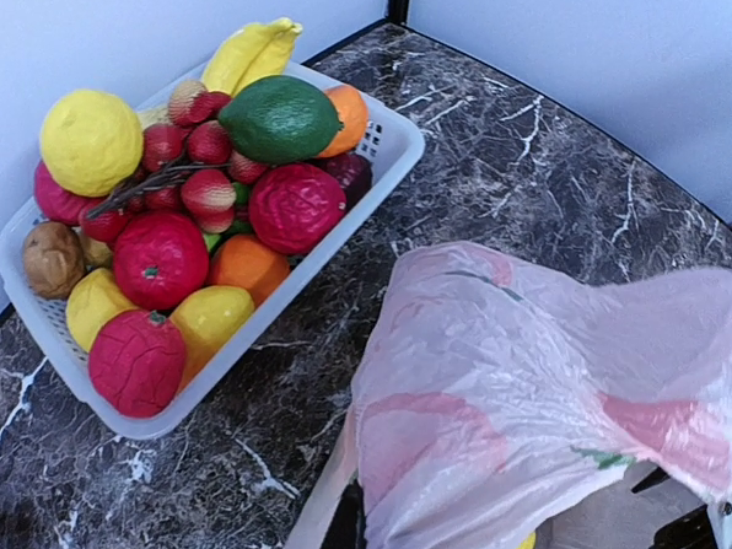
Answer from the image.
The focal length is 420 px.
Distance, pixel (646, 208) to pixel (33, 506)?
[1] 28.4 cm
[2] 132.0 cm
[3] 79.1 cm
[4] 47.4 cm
[3] 79.1 cm
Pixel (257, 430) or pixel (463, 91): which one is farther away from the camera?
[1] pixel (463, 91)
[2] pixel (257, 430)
[1] pixel (463, 91)
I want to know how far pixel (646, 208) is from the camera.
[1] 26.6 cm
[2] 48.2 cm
[2] 48.2 cm
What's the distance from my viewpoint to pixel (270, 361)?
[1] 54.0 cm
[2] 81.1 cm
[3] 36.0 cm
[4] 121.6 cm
[3] 36.0 cm
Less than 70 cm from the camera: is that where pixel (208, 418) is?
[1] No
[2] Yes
[2] Yes
